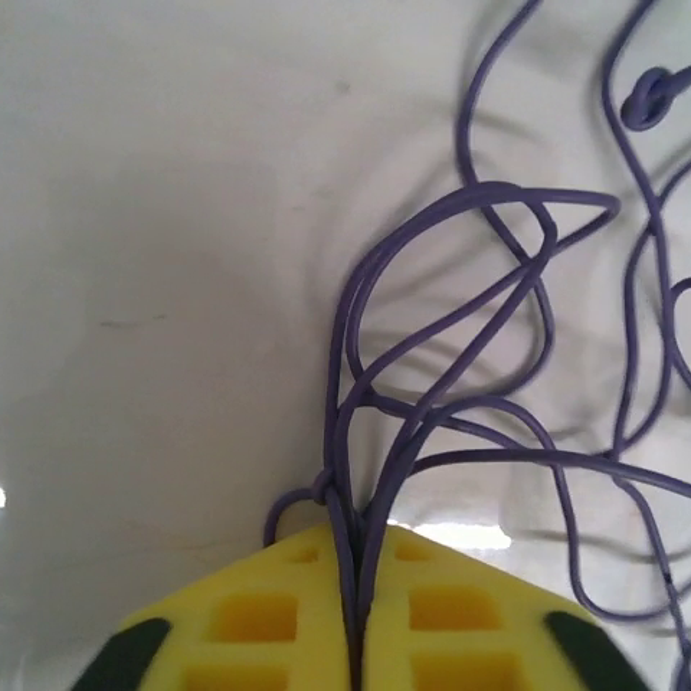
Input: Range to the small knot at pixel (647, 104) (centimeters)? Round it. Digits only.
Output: 10
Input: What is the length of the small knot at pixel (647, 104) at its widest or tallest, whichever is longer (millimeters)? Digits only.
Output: 12
